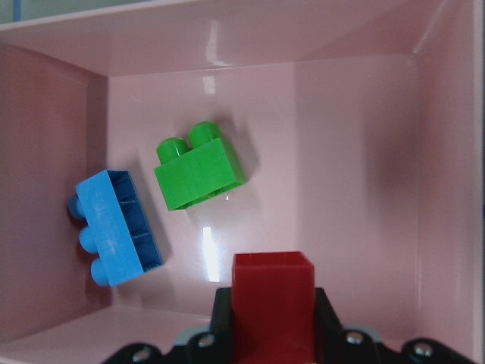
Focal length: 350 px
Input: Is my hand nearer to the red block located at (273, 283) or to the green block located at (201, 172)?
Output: It's the red block.
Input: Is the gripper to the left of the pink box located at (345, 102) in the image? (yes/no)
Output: Yes
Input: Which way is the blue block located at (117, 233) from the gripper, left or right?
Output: The answer is left.
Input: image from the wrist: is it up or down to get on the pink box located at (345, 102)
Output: Move the hand up.
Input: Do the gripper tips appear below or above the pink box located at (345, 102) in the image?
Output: In the image, the gripper tips are below the pink box located at (345, 102).
